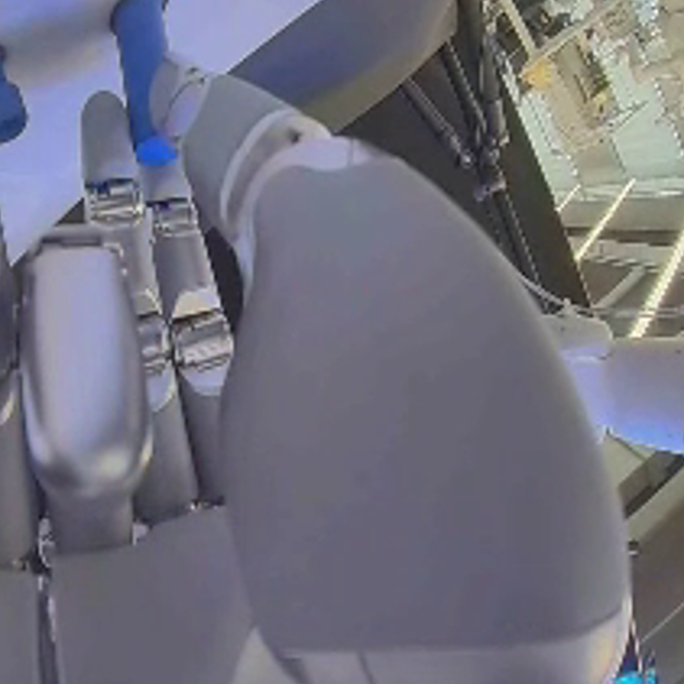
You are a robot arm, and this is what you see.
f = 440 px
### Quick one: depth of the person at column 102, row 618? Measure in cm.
This image doesn't seem to have a person in it.

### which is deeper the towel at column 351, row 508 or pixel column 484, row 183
The camera can't see the towel from here.

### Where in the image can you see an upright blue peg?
column 141, row 47

